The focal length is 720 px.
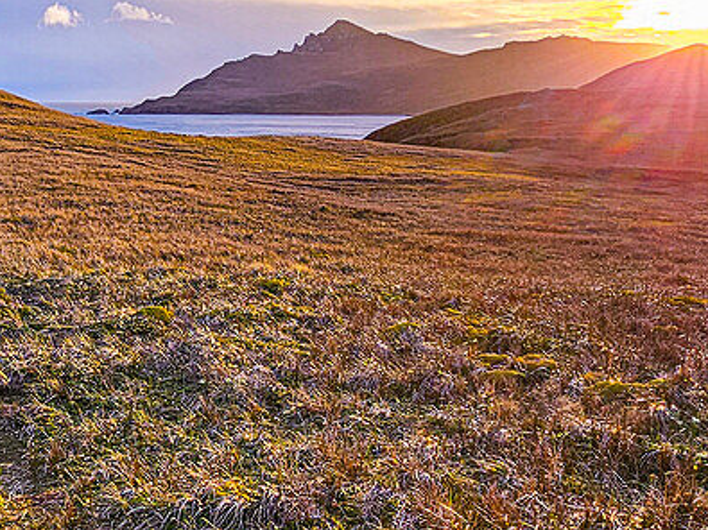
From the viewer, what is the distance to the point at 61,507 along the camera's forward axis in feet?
18.7

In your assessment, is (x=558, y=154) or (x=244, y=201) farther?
(x=558, y=154)

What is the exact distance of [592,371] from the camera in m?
9.78

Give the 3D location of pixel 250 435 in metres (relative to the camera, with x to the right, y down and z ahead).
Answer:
(-1.13, 1.77, 7.26)

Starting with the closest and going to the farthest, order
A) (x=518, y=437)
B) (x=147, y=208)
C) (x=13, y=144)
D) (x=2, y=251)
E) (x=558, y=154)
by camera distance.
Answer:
(x=518, y=437)
(x=2, y=251)
(x=147, y=208)
(x=13, y=144)
(x=558, y=154)

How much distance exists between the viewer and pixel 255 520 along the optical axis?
18.7 feet

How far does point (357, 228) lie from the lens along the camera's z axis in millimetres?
26542

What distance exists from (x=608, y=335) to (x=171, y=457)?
7.21 m

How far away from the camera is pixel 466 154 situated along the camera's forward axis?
219ft

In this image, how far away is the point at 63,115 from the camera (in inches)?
2844

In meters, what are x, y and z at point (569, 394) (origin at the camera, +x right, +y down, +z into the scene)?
(2.30, 1.50, 8.86)

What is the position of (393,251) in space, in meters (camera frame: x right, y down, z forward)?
(0.85, -0.35, 21.29)

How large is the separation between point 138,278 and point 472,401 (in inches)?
305

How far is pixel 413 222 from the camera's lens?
2887 centimetres

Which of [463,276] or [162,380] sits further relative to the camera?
[463,276]

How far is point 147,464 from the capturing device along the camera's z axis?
21.3 feet

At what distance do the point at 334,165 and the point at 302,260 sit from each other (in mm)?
35668

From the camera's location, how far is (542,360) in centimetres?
995

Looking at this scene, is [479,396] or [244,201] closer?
[479,396]

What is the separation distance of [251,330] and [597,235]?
19.2 metres

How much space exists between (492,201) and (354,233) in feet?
47.3

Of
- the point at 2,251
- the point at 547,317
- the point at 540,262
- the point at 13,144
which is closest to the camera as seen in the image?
the point at 547,317

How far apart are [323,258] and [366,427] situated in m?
11.1
